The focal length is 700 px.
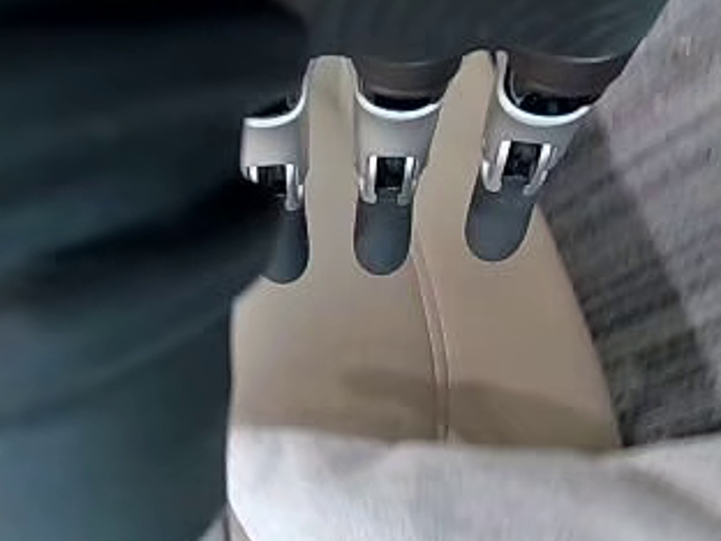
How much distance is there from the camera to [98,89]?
51mm

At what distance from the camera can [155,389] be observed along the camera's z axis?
0.064 m

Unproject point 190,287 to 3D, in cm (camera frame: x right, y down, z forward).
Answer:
(-1.5, 0.2, 6.1)

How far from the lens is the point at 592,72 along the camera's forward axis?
12.7cm

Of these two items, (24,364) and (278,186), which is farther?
(278,186)

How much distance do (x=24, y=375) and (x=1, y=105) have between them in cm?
2.1

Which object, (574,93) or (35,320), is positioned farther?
(574,93)

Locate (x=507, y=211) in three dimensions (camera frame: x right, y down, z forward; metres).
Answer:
(0.037, -0.014, 0.178)

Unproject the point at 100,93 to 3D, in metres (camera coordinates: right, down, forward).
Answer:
(-0.019, -0.013, 0.051)

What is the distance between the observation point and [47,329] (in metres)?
0.054

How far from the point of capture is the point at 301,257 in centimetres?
16.7

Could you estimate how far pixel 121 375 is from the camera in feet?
0.197

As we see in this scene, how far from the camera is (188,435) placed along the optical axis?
0.068 meters

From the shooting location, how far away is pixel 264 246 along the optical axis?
0.229 ft

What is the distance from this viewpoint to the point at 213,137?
0.062 meters

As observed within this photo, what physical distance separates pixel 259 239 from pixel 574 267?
1.307 feet

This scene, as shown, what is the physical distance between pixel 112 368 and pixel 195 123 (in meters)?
0.022

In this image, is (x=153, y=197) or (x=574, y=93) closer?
(x=153, y=197)

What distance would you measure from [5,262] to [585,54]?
0.081m
